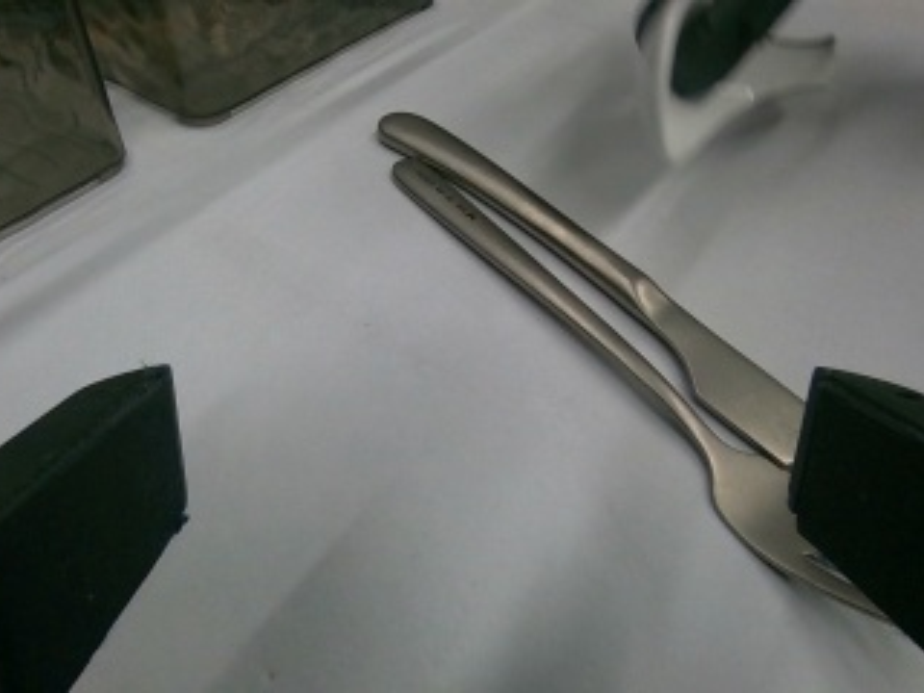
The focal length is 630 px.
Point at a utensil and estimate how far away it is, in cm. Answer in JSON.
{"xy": [746, 480], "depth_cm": 14.0}
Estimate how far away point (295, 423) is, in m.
0.142
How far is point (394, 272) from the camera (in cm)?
17.6
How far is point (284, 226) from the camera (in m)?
0.185
